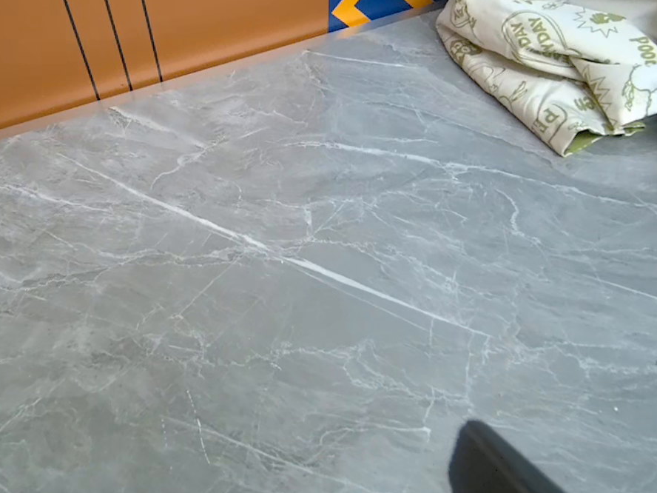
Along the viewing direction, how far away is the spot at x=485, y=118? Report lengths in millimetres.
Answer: 454
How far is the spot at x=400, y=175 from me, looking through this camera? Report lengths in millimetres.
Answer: 413
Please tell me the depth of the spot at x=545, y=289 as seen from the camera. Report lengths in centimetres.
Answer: 36.2
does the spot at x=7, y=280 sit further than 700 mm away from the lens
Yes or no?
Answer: No
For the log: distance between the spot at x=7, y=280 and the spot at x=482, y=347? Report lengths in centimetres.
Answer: 32.9
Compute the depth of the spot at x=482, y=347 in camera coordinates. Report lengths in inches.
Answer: 13.3
